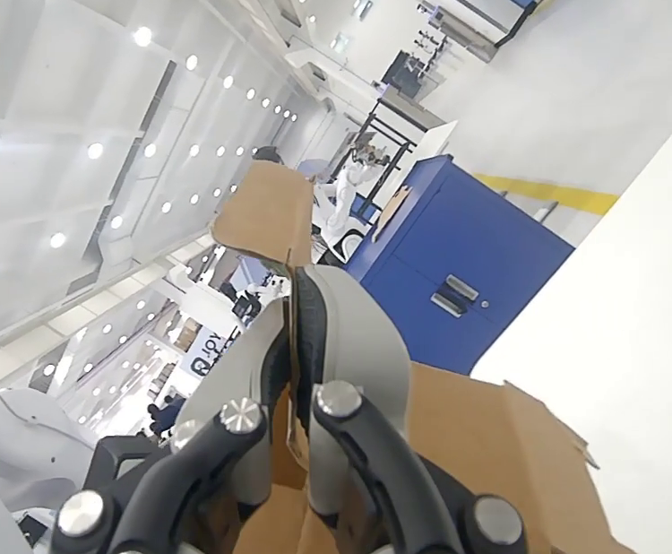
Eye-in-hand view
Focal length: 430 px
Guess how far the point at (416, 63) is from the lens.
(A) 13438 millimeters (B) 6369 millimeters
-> (B) 6369 millimeters
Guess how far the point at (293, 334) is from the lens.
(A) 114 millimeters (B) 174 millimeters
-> (A) 114 millimeters
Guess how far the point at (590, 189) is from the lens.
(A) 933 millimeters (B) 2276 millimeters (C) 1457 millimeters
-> (B) 2276 millimeters
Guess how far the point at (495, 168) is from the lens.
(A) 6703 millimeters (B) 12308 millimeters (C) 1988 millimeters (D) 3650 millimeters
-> (D) 3650 millimeters
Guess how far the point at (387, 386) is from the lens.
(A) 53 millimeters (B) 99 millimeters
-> (B) 99 millimeters
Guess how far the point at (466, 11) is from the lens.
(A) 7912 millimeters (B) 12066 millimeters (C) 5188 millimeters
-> (C) 5188 millimeters
